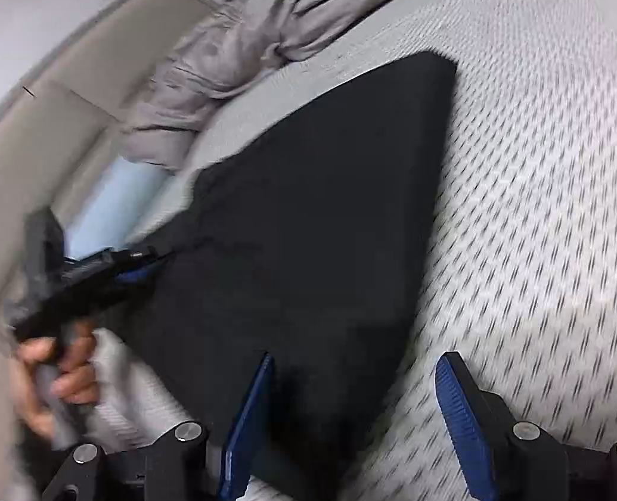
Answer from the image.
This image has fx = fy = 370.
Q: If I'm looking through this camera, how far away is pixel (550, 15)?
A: Depth: 19.4 centimeters.
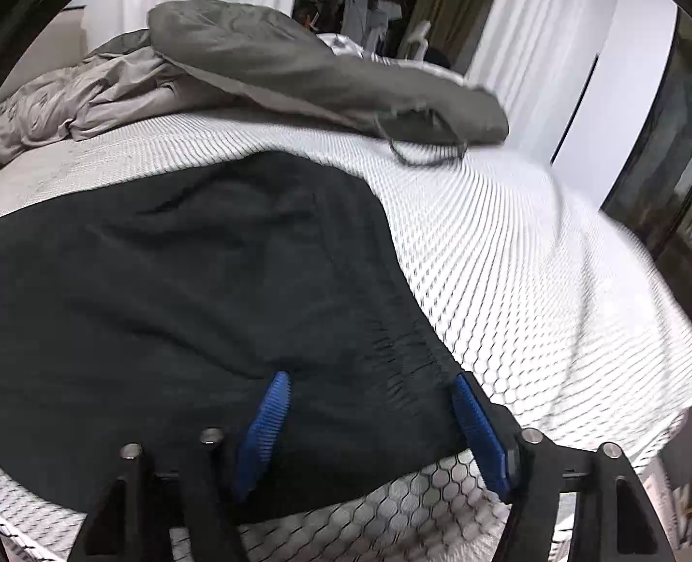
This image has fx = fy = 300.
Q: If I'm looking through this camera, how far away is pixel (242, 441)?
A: Depth: 7.3 centimeters.
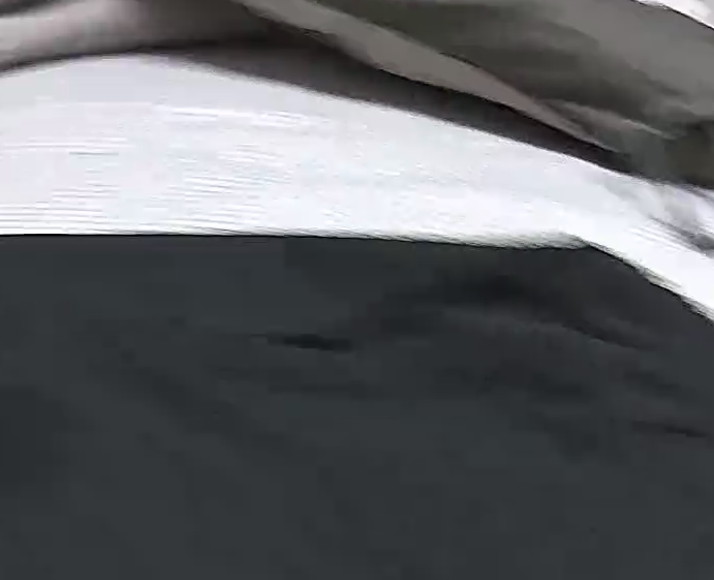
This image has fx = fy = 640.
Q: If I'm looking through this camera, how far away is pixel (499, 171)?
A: Depth: 42.0 centimeters.
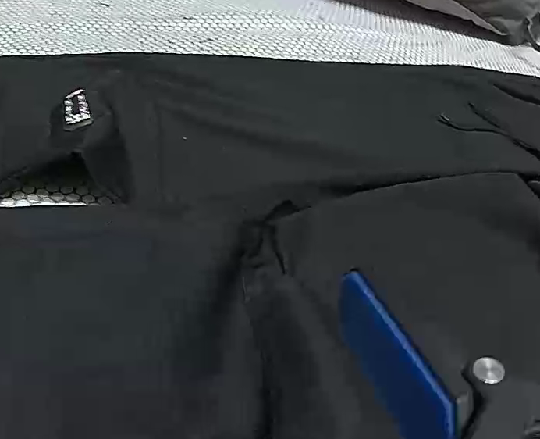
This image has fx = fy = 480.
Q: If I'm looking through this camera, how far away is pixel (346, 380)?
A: Depth: 24.5 centimeters.
